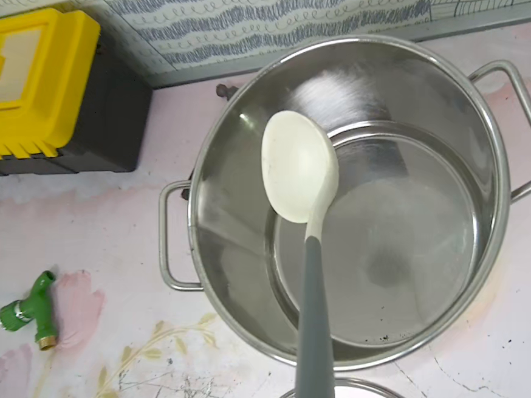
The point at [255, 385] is 0.0 cm above the work surface.
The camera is 46.5 cm above the work surface.
